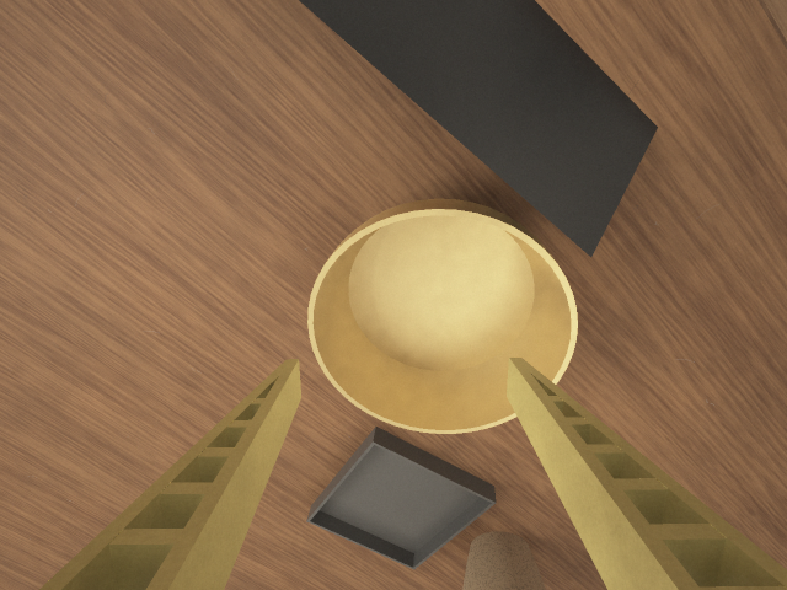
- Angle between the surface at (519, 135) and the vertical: 48°
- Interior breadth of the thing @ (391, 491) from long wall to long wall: 7.7 centimetres
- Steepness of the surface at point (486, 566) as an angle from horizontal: 79°
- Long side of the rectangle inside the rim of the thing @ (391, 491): 8.6 centimetres
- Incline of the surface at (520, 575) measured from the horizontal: 81°
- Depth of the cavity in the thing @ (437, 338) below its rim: 3.1 centimetres
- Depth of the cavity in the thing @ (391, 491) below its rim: 0.9 centimetres
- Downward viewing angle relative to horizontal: 60°
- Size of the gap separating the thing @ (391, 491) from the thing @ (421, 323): 4.7 centimetres
